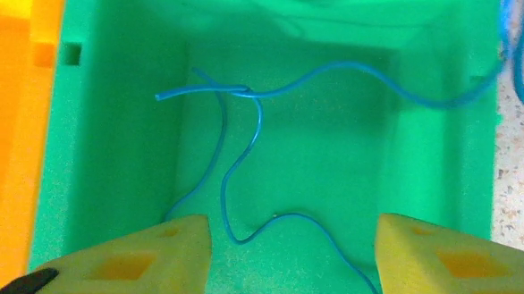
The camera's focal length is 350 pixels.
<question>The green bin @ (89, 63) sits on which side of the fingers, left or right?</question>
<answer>left</answer>
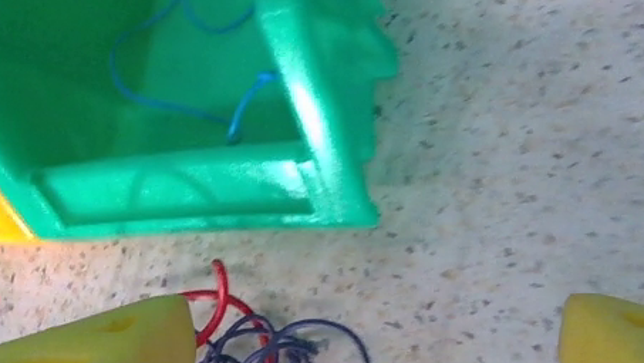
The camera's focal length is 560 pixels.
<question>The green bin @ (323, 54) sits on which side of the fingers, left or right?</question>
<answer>left</answer>
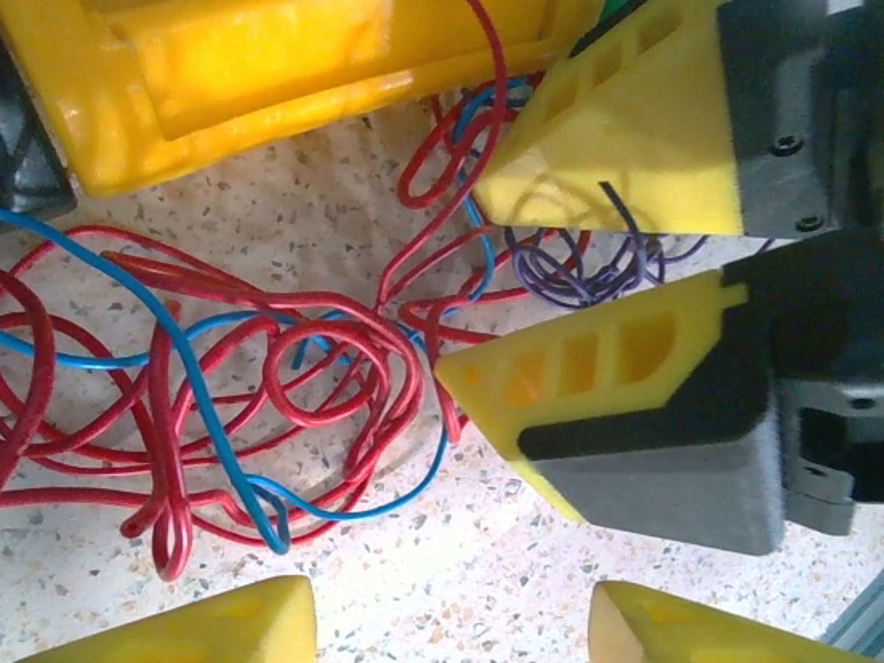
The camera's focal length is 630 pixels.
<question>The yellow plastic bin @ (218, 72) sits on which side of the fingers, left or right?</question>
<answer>left</answer>
